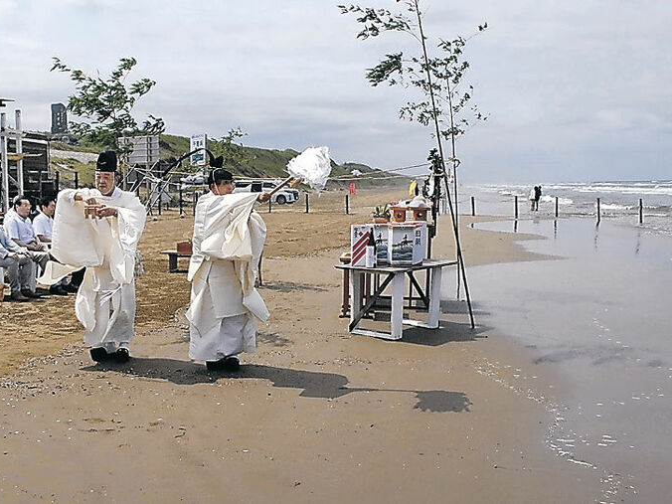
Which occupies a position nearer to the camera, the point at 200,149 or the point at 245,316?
the point at 245,316

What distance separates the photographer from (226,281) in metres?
7.40

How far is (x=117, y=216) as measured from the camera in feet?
24.9

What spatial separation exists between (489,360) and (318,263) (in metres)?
9.10

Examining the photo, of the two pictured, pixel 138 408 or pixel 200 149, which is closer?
pixel 138 408

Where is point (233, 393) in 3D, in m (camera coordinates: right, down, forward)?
(-0.86, 1.18, 6.83)

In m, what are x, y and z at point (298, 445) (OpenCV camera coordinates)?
(-0.25, 1.31, 5.55)

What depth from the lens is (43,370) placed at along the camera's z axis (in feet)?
24.6

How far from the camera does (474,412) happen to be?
21.1 feet

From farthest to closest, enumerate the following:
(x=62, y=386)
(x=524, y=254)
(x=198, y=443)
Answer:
1. (x=524, y=254)
2. (x=62, y=386)
3. (x=198, y=443)

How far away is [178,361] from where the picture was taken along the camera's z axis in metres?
7.98

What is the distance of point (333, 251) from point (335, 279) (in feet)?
19.2

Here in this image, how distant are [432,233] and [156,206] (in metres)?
30.2

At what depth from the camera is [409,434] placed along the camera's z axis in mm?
5813

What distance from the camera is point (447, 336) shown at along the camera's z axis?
9.37m

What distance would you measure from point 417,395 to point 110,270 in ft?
10.1

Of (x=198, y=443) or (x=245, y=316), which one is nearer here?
(x=198, y=443)

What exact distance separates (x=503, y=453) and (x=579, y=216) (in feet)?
118

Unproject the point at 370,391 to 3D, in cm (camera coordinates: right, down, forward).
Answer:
(29, 118, 696)

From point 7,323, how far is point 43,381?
2950 mm

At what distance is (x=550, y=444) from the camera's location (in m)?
5.69

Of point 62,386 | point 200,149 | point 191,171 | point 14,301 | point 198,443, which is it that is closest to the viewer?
point 198,443

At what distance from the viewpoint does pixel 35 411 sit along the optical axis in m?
6.21
